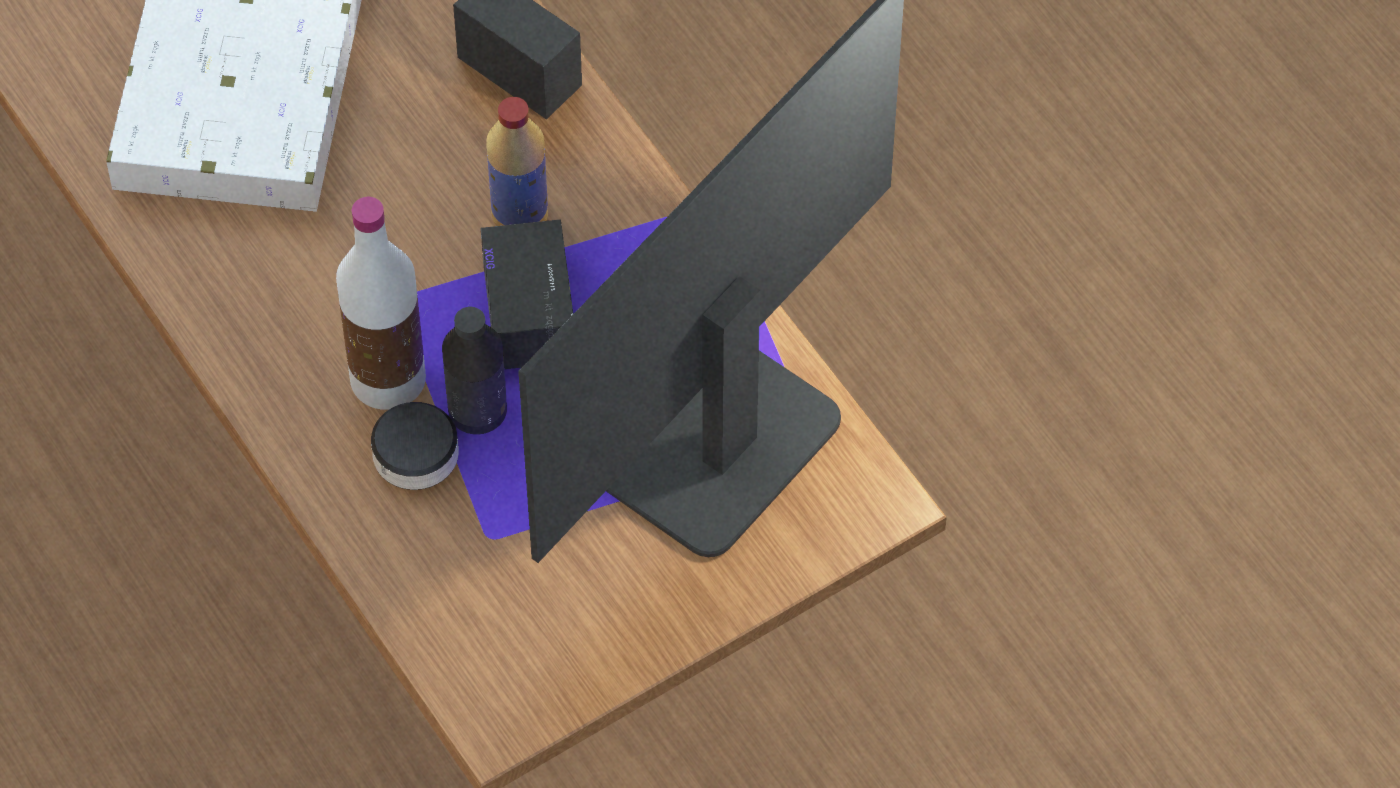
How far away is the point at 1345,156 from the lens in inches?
204.08

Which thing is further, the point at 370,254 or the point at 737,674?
the point at 737,674

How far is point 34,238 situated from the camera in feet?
16.798

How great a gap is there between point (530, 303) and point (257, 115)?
372mm

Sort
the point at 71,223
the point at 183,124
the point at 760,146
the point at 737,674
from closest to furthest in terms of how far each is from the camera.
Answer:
1. the point at 760,146
2. the point at 183,124
3. the point at 737,674
4. the point at 71,223

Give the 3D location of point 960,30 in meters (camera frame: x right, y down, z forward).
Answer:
(0.329, -0.459, 5.283)

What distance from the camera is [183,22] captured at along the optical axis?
14.280 feet

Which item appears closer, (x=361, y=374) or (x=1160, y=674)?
(x=361, y=374)

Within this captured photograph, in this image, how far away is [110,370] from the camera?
5.022 meters

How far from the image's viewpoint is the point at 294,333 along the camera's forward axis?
421.8 centimetres

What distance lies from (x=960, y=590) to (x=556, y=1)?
978mm

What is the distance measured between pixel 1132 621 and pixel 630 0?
1068mm

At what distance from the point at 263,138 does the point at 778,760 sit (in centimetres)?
98.5

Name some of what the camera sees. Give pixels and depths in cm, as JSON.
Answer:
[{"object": "box", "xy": [520, 50], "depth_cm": 428.4}]

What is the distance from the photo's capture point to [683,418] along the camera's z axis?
163.55 inches

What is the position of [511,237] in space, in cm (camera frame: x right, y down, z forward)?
(-18.9, -15.7, 419.5)

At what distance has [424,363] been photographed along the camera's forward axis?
13.683 ft

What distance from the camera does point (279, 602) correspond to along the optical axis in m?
4.858
